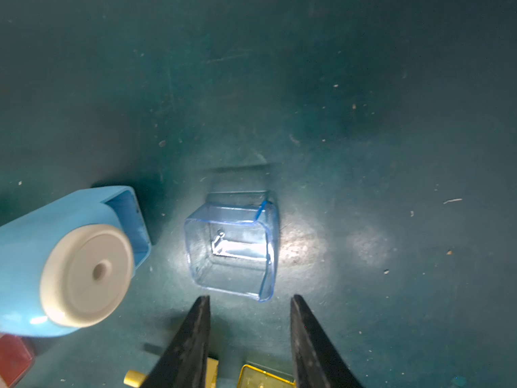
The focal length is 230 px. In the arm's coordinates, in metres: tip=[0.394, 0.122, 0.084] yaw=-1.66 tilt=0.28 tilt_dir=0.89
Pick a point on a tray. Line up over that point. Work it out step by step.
Tray: pixel (232, 245)
Spot straight below the gripper: (264, 229)
Gap right in the picture ≈ -0.025 m
Gap up in the picture ≈ -0.019 m
Picture right, in the arm's axes = (cos(yaw), sin(yaw)) = (cos(-1.66), sin(-1.66)) = (-0.089, -0.996)
Picture up, in the arm's axes = (-sin(yaw), cos(yaw)) = (0.996, -0.089)
Move = gap right × picture right + gap up × picture up = -0.025 × (-0.089, -0.996) + (-0.019) × (0.996, -0.089) = (-0.017, 0.027) m
Goal = tip + move = (0.394, 0.122) + (-0.017, 0.027) = (0.377, 0.149) m
Distance to move = √((-0.017)² + 0.027²) = 0.032 m
Lined up before the move (within 0.02 m)? 0.032 ≥ 0.02, so no
